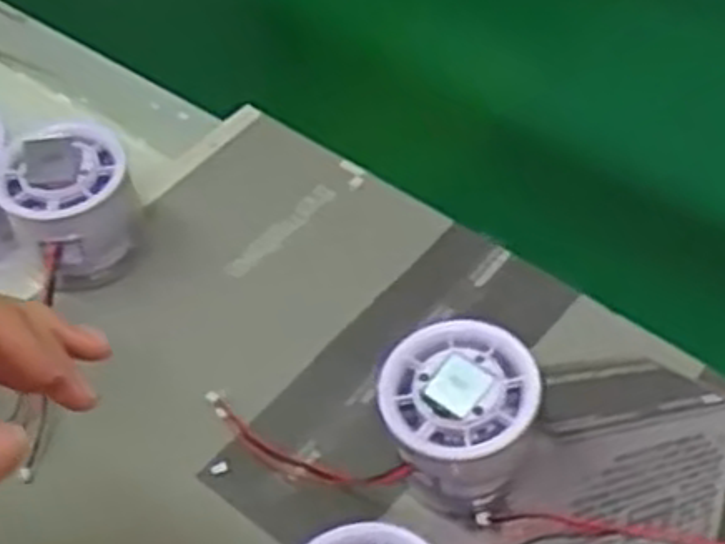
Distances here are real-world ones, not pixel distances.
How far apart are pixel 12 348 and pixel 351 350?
19.7cm

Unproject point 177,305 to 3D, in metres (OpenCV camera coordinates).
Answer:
(-0.086, 0.016, 0.542)

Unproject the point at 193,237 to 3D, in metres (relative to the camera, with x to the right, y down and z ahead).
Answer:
(-0.082, -0.017, 0.565)

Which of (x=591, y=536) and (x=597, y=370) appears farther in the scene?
(x=597, y=370)

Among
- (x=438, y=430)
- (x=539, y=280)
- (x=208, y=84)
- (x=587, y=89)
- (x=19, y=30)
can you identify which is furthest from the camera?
(x=208, y=84)

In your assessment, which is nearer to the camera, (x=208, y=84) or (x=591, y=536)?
(x=591, y=536)

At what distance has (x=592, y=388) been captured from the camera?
19.05 inches

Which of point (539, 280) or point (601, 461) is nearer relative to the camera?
point (601, 461)

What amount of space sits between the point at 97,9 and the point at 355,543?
1.993 ft

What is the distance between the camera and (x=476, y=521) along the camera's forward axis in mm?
446

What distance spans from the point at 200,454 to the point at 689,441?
0.661 feet

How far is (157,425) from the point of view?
1.634ft

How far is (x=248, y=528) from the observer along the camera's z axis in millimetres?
458

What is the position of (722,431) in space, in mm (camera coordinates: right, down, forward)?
(146, 65, 460)

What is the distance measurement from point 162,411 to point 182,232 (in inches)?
4.11

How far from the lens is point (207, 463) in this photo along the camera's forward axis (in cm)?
48.1

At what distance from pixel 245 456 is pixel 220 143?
193 mm

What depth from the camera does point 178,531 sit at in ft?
1.511

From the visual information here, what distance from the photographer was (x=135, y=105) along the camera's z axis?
645mm

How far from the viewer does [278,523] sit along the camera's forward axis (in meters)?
0.459

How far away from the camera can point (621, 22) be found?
0.777m

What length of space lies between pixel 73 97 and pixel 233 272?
0.597ft

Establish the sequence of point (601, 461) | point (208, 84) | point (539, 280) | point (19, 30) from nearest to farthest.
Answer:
point (601, 461) → point (539, 280) → point (19, 30) → point (208, 84)
